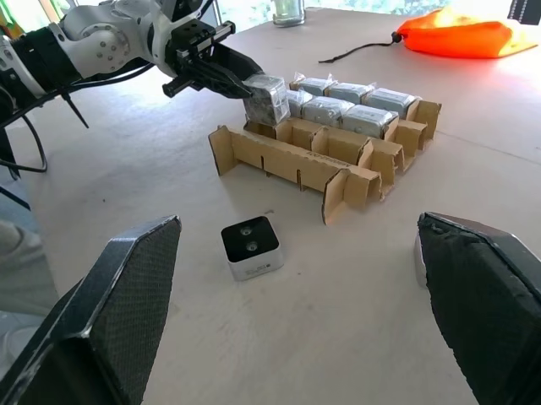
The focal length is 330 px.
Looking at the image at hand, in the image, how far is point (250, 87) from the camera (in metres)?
0.317

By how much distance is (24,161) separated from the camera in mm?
448

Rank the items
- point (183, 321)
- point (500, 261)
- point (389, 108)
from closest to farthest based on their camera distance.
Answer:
point (500, 261) → point (183, 321) → point (389, 108)

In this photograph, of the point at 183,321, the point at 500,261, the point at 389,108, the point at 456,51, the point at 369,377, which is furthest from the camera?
the point at 456,51

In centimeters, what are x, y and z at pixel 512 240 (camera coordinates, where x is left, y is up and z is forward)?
(-5.3, -0.9, 7.1)

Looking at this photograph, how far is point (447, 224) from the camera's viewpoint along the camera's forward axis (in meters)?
0.086

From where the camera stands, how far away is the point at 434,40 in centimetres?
47.4

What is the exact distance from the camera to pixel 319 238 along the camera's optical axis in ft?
0.893

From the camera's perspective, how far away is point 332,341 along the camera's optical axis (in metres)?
0.208

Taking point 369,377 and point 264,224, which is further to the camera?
point 264,224

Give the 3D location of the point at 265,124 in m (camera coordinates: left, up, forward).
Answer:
(0.000, 0.078, 0.338)

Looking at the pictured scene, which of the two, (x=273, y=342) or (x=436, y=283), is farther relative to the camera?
(x=273, y=342)

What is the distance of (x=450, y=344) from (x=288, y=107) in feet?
0.932

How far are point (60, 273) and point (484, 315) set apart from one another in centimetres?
30.9

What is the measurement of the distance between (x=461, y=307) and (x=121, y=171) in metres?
0.384

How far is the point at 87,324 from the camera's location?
0.056m

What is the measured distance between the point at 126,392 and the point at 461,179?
31.2 cm

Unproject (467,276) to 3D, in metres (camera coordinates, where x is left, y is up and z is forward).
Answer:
(-0.045, -0.017, 0.073)

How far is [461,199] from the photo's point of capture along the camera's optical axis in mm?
277

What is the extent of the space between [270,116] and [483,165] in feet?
0.666

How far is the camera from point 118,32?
1.072ft

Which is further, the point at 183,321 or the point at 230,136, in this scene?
the point at 230,136

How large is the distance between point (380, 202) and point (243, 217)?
0.400 feet
